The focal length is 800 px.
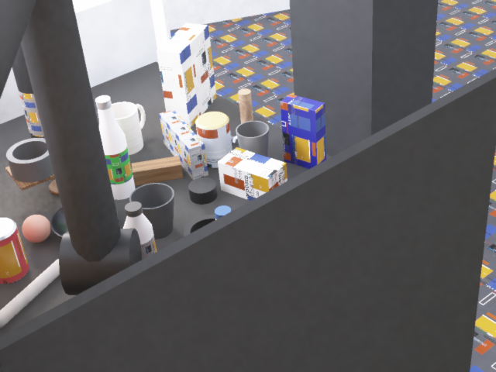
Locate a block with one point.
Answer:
[156, 170]

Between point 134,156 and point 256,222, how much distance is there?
0.837 m

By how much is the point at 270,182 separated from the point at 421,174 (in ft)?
1.331

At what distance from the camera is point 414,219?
1.356 m

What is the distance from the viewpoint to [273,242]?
1140 mm

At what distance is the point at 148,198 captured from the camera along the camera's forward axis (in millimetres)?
1637

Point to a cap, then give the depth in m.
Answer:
(202,191), 1.691 m

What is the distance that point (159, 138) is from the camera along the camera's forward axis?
76.35 inches

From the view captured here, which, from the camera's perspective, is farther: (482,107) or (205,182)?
(205,182)

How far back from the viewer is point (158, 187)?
1628 mm

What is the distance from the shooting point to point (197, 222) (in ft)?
5.286

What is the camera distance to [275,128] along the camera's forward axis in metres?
1.935

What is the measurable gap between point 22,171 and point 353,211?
77.4cm

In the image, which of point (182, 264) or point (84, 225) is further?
point (84, 225)

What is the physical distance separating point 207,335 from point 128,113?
89.5 centimetres

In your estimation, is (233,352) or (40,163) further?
(40,163)

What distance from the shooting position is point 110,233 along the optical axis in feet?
4.148

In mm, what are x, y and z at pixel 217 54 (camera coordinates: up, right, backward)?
(705, -164, -4313)

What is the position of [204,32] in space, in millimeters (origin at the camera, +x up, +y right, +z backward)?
(373, -105, -1959)
